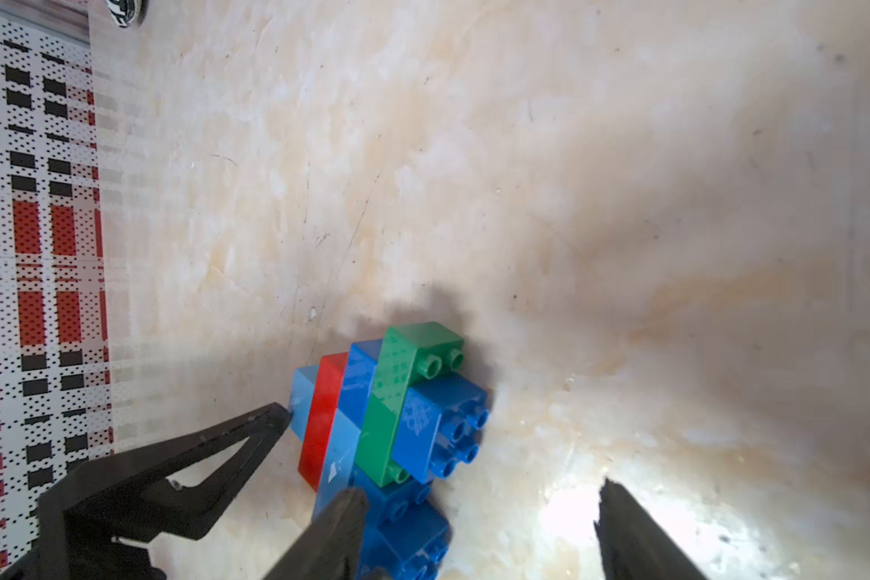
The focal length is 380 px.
For alignment with the small blue brick at pixel (365,351), would you move the gripper left or right? Answer: Left
